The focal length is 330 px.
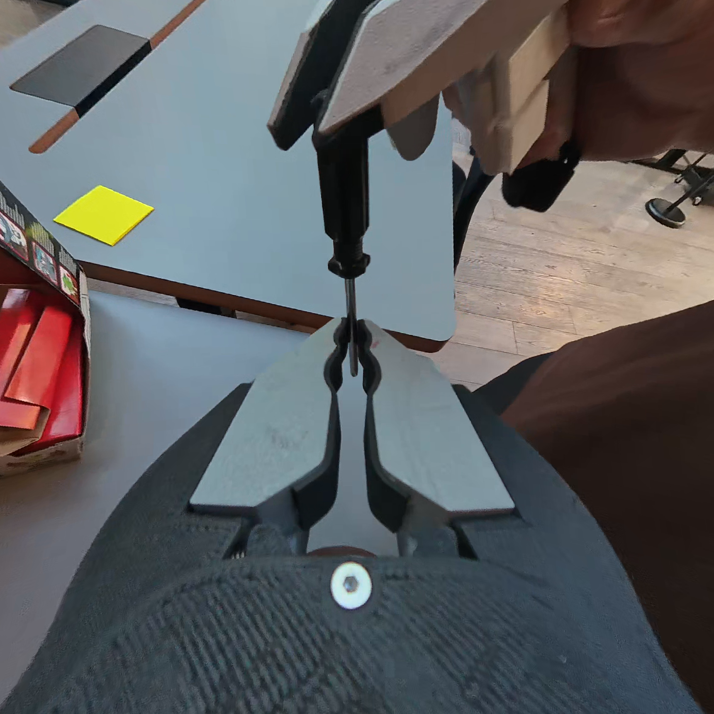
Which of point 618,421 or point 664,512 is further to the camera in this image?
point 618,421

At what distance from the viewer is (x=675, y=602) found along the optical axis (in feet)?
0.473

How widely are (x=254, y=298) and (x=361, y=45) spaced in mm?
354

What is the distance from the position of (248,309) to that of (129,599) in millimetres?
391

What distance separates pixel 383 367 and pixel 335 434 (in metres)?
0.028

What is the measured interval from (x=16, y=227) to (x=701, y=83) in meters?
0.416

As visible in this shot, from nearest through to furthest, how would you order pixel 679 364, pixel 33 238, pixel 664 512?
pixel 664 512 → pixel 679 364 → pixel 33 238

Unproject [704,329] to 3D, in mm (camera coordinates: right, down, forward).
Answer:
(194, -16, 188)

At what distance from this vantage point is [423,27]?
6.8cm

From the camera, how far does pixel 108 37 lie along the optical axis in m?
0.594

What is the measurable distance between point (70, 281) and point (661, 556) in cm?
46.8

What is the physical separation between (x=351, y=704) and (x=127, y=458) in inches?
14.38

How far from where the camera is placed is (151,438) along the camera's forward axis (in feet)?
1.101

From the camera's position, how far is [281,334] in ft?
1.364

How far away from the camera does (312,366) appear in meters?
0.102

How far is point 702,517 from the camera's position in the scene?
0.485ft

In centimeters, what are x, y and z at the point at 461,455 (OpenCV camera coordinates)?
(2.3, 2.2, 7.5)

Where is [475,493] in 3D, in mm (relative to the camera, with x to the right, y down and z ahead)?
(23, 27, 67)

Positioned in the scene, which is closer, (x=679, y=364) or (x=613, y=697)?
(x=613, y=697)

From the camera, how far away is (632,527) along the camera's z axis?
16.8cm

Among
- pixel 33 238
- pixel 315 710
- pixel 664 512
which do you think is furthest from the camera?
pixel 33 238

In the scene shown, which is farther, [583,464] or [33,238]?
[33,238]

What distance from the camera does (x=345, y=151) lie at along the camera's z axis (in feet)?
0.253
